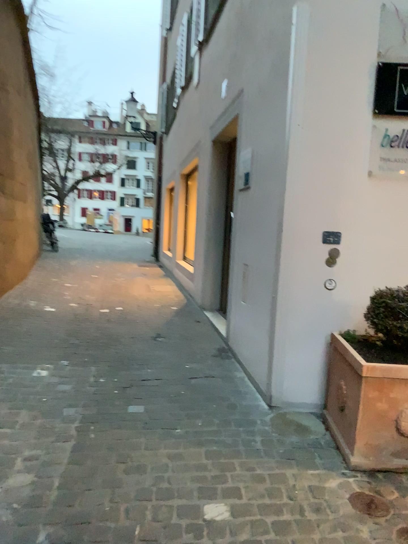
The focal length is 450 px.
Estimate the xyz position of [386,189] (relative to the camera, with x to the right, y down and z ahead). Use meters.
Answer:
(1.12, -0.47, 2.75)

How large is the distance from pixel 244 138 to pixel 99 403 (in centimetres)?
246

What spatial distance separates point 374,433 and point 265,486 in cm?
62

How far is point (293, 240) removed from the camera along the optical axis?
110 inches

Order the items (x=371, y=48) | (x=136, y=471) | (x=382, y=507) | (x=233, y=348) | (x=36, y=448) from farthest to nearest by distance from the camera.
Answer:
(x=233, y=348) > (x=371, y=48) > (x=36, y=448) > (x=136, y=471) > (x=382, y=507)

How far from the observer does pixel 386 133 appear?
274cm

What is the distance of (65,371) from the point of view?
3.40m

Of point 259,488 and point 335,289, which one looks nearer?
point 259,488

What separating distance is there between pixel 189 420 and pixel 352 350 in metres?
1.04

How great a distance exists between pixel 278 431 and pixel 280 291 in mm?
827

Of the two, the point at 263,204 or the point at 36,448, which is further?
the point at 263,204

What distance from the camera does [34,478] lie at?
2.08m

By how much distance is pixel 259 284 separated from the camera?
9.84 ft

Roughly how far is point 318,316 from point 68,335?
2524 millimetres

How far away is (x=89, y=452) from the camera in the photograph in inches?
90.7

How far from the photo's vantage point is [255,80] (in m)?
3.79

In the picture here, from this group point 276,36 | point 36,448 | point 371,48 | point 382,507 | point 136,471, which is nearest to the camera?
point 382,507

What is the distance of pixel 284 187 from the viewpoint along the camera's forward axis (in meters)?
2.72

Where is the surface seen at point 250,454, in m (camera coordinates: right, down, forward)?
(0.25, 0.98, 2.33)

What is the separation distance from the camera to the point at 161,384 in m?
3.21

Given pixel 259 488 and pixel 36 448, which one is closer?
pixel 259 488

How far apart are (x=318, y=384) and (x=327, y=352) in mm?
231

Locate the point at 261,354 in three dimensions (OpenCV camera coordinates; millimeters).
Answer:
(375, 572, 2896)
